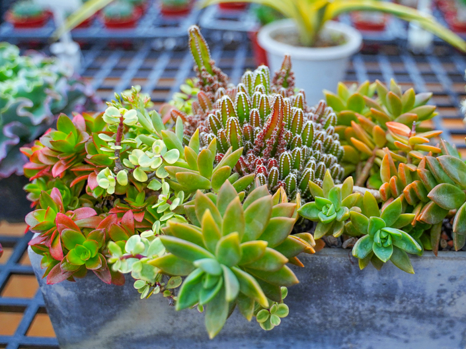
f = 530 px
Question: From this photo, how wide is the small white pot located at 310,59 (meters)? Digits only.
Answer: 0.115

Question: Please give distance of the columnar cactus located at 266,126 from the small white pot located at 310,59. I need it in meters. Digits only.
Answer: 0.326

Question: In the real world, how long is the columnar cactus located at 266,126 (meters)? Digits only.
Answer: 0.139

